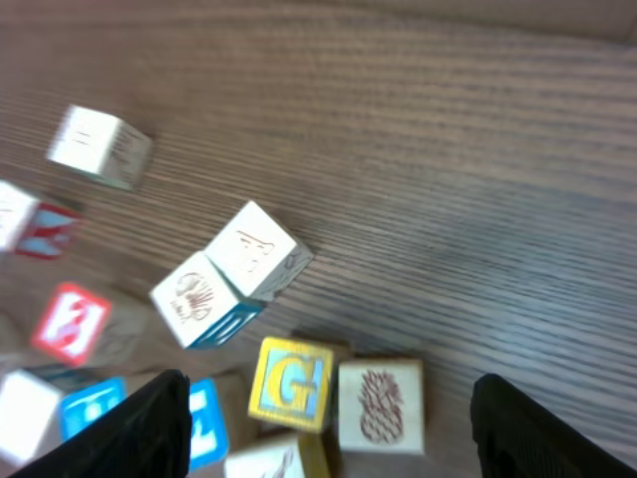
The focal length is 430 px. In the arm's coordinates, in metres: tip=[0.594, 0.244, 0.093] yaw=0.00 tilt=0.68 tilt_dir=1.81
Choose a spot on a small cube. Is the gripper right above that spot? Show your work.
Small cube: at (381, 406)
Spot straight below the gripper: (375, 372)
Error right in the picture ~ 0.003 m
Error up in the picture ~ -0.012 m
Picture right, in the arm's axes = (cos(yaw), sin(yaw)) = (cos(0.00), sin(0.00)) = (1.000, 0.000)
Picture up, in the arm's axes = (-sin(yaw), cos(yaw)) = (0.000, 1.000)
Move = error right * picture right + error up * picture up = 0.003 * (1.000, 0.000) + (-0.012) * (0.000, 1.000) = (0.003, -0.012) m
Goal = tip + move = (0.594, 0.244) + (0.003, -0.012) = (0.597, 0.232) m
Distance to move = sqrt(0.003**2 + (-0.012)**2) = 0.012 m
Lined up (within 0.02 m)? 0.012 < 0.02, so yes
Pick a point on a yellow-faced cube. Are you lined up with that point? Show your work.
Yellow-faced cube: at (289, 396)
Spot straight below the gripper: (375, 372)
Error right in the picture ~ -0.032 m
Error up in the picture ~ -0.010 m
Picture right, in the arm's axes = (cos(yaw), sin(yaw)) = (cos(0.00), sin(0.00)) = (1.000, 0.000)
Picture up, in the arm's axes = (-sin(yaw), cos(yaw)) = (0.000, 1.000)
Move = error right * picture right + error up * picture up = -0.032 * (1.000, 0.000) + (-0.010) * (0.000, 1.000) = (-0.032, -0.010) m
Goal = tip + move = (0.594, 0.244) + (-0.032, -0.010) = (0.562, 0.234) m
Distance to move = sqrt((-0.032)**2 + (-0.010)**2) = 0.034 m
Lined up (within 0.02 m)? 0.034 >= 0.02, so no
